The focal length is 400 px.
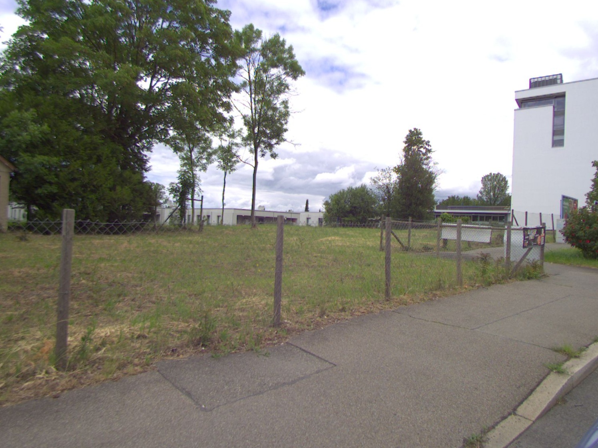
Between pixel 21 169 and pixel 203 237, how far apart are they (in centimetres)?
730

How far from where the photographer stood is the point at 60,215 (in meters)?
16.4

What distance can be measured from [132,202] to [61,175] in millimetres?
3419

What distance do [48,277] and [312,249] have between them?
7739mm

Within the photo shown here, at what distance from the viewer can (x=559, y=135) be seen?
67.7 meters

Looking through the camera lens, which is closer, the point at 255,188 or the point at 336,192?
the point at 255,188

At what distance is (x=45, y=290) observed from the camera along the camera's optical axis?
604 centimetres

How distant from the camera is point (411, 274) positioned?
27.6 ft

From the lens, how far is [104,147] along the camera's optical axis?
18.2 m

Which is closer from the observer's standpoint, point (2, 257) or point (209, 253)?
point (2, 257)

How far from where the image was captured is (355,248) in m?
13.7

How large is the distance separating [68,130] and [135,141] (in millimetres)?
5478

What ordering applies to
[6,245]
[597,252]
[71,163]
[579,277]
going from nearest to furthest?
1. [579,277]
2. [6,245]
3. [597,252]
4. [71,163]

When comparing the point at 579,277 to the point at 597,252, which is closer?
the point at 579,277

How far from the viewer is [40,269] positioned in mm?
7434

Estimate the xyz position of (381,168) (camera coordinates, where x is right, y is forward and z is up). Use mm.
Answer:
(11844, 57141, 7661)

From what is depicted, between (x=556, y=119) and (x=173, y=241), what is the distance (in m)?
73.6

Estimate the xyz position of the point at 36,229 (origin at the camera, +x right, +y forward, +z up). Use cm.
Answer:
(-1097, 1651, -23)

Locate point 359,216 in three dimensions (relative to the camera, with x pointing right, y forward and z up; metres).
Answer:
(7.75, 51.21, 0.91)

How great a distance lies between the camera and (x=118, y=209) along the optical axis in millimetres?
18653

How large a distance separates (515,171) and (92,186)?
71332 mm

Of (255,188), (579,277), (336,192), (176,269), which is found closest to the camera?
(176,269)

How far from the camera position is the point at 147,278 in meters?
7.16
